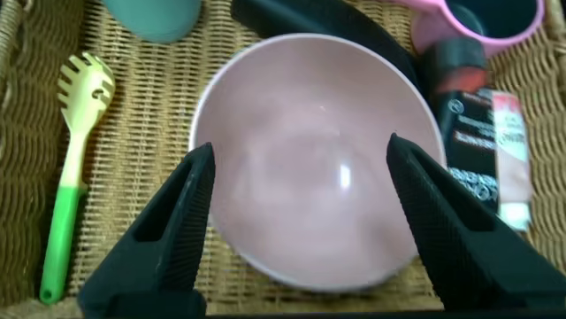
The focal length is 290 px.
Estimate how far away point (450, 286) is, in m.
0.080
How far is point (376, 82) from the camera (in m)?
0.191
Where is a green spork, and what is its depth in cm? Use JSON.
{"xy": [72, 168], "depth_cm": 20.2}
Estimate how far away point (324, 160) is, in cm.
24.0
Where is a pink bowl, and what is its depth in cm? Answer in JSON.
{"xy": [309, 159], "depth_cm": 23.9}
